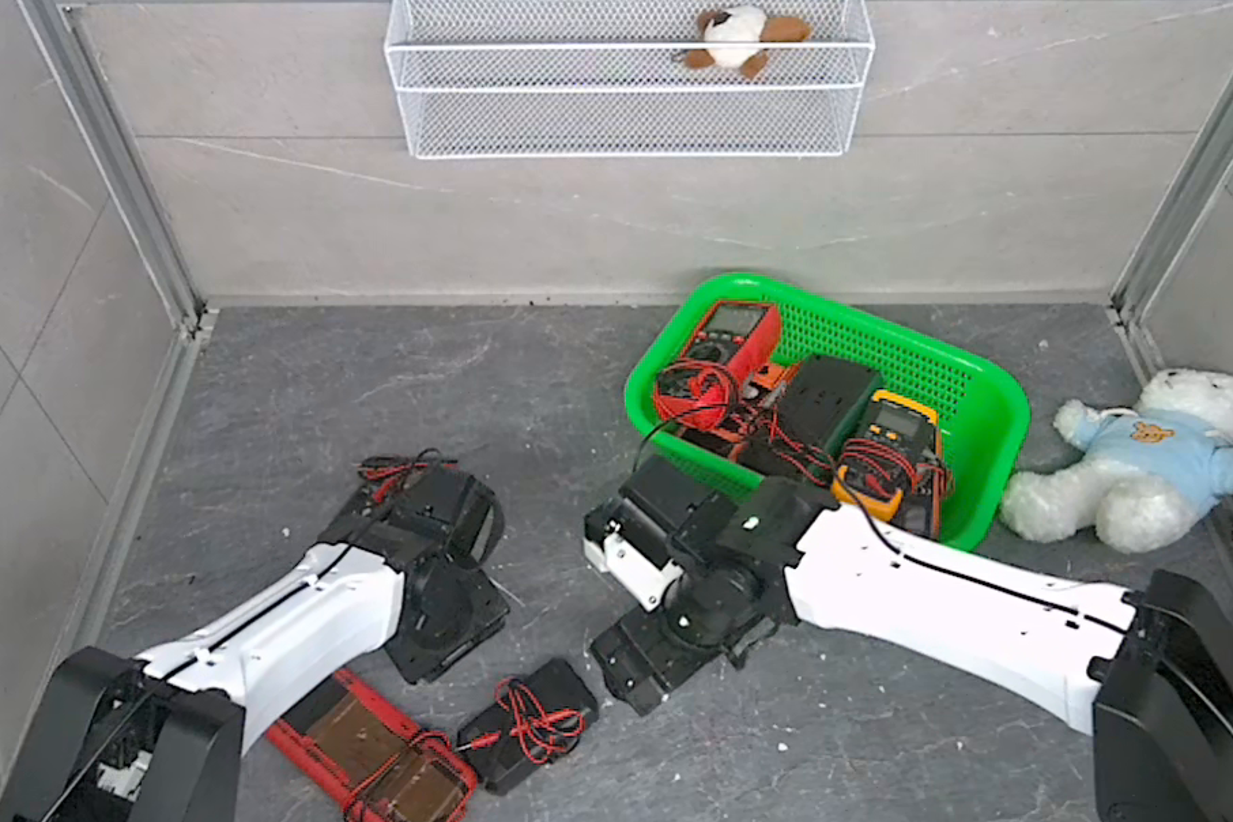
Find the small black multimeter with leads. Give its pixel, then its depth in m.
(532, 717), 0.855 m
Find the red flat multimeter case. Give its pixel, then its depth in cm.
(399, 788), 81.8 cm
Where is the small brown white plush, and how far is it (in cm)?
(730, 37), 88.4 cm
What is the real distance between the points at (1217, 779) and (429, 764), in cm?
58.4
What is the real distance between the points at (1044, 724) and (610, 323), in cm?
63.2
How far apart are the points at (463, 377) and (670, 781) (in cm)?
51.2
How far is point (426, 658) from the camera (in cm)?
81.1
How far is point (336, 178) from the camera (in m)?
1.12
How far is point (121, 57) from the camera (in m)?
1.01
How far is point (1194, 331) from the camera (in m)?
1.17
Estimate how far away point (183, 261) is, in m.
1.22
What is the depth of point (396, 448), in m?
1.09
